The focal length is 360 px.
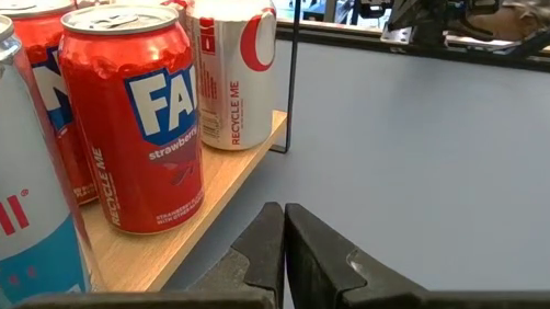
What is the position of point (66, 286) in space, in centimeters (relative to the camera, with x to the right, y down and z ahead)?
(-8.5, 5.4, 13.7)

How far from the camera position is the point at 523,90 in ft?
1.844

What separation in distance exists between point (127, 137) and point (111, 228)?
7.0cm

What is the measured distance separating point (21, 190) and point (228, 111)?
17.4 cm

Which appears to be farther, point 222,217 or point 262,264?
point 222,217

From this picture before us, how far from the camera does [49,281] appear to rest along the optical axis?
129 millimetres

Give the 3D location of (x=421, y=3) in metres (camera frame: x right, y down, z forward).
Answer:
(0.198, -0.205, 0.497)

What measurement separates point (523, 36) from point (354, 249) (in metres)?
0.766

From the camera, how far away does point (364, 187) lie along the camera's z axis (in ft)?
1.138

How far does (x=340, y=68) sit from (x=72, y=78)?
51.0 centimetres

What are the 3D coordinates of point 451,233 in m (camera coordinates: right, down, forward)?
(0.146, 0.066, 0.301)

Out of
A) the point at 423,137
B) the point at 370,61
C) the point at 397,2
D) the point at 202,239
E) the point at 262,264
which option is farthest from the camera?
the point at 370,61

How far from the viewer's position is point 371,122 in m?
0.455

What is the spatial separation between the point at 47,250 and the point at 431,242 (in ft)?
0.880

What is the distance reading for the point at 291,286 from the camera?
93 mm

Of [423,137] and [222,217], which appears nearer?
[222,217]

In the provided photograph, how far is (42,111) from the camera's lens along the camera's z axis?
11.9cm

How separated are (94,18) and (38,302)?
6.78 inches

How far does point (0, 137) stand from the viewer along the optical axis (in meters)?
0.101

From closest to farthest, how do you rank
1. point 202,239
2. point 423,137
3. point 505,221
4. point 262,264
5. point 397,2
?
point 262,264 < point 202,239 < point 505,221 < point 423,137 < point 397,2

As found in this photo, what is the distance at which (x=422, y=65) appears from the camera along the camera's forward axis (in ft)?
2.123

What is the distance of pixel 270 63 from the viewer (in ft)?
0.892

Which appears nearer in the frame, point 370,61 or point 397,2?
point 397,2
